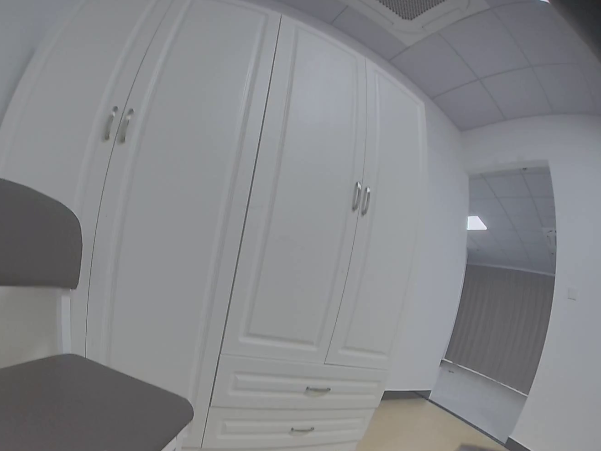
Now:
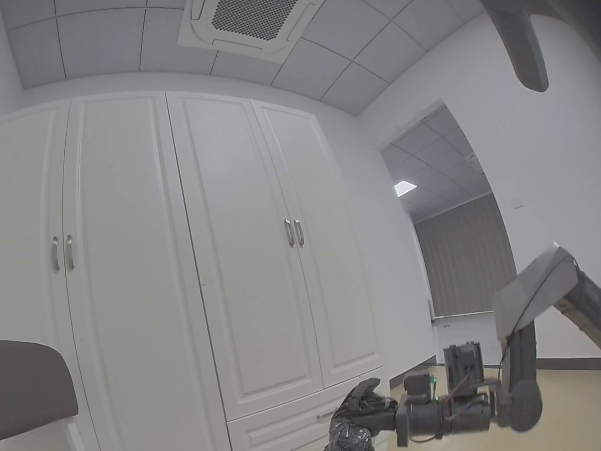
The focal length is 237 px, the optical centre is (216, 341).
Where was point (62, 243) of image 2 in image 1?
[121, 115]
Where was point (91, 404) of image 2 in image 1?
[93, 284]
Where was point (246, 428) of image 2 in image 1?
[237, 368]
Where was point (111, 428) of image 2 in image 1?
[104, 317]
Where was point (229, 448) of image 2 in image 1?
[213, 381]
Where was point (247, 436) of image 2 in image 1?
[234, 376]
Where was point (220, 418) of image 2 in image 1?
[215, 347]
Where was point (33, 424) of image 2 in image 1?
[26, 281]
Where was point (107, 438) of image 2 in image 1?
[97, 325]
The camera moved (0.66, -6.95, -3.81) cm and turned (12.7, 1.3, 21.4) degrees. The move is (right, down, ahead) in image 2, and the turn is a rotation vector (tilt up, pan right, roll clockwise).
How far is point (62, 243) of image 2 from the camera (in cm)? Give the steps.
Match in image 1: (121, 115)
Lens distortion: too large to triangulate
Depth ≈ 61.1 cm
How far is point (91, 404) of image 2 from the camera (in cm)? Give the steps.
Match in image 1: (93, 284)
Lens distortion: too large to triangulate
Depth ≈ 63.1 cm
